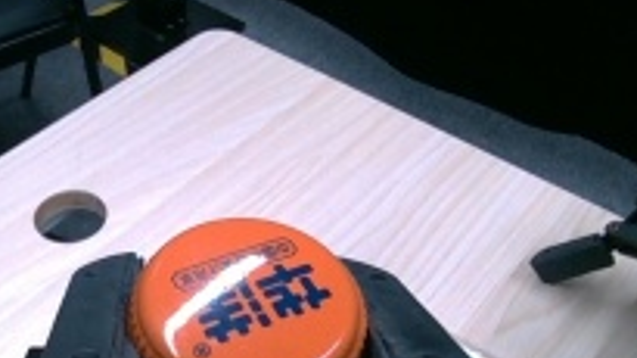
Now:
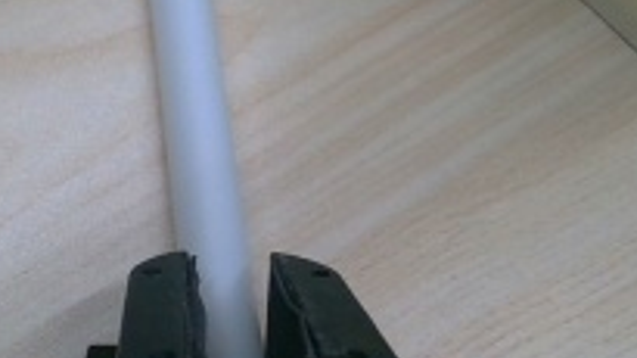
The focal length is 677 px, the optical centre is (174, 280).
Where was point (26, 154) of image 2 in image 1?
out of view
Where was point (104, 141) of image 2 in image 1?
out of view
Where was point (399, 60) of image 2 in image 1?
out of view
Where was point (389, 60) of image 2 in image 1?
out of view
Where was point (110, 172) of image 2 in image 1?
out of view
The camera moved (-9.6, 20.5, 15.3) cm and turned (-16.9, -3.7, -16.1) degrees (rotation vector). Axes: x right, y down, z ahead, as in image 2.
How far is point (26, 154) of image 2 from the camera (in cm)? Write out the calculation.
Match in image 1: out of view, so can't triangulate
Depth by eye ≈ 12.3 cm
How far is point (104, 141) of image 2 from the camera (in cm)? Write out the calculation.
Match in image 1: out of view, so can't triangulate
Depth by eye ≈ 12.5 cm
